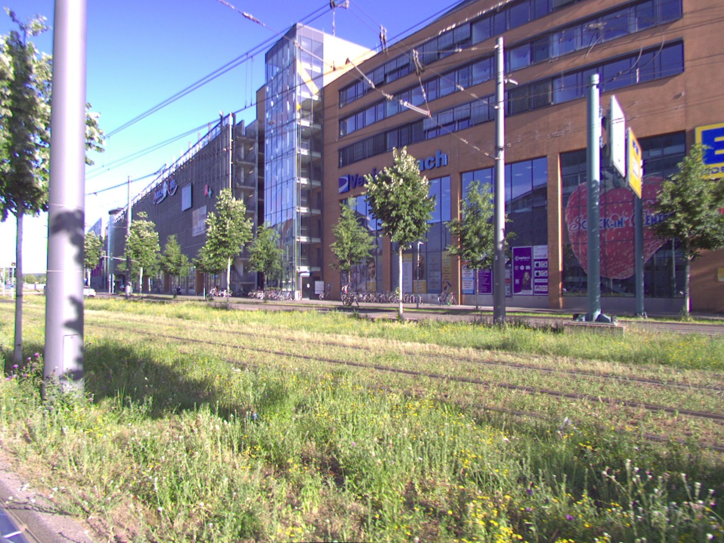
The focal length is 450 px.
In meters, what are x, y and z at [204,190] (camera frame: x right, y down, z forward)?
(-23.72, -11.76, 66.32)

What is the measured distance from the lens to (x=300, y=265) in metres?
48.4

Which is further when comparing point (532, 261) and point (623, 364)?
point (532, 261)

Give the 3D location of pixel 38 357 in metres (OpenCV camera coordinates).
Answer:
(-6.11, 1.58, 8.15)

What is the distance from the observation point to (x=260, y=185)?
63.6 m

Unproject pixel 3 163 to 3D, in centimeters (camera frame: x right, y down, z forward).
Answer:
(-562, -165, 674)

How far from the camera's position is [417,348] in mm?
11681

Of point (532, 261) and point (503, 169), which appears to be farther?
point (532, 261)

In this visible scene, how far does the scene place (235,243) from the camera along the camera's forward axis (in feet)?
78.0

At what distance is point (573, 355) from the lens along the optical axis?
427 inches

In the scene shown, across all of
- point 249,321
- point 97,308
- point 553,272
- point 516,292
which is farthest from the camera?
point 516,292

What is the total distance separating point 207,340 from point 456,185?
2793cm

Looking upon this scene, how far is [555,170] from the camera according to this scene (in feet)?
104

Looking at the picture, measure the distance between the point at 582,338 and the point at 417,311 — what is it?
16595 mm

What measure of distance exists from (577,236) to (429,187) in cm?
1811

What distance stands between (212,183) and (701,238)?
58.5 meters

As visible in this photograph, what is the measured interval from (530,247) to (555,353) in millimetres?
23510

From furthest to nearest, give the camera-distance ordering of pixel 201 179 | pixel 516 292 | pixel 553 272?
pixel 201 179
pixel 516 292
pixel 553 272

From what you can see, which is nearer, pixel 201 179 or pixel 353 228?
pixel 353 228

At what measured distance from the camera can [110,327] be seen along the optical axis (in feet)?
55.9

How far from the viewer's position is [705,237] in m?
21.9

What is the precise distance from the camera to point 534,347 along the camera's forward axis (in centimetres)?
1151

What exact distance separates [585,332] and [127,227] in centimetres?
3220
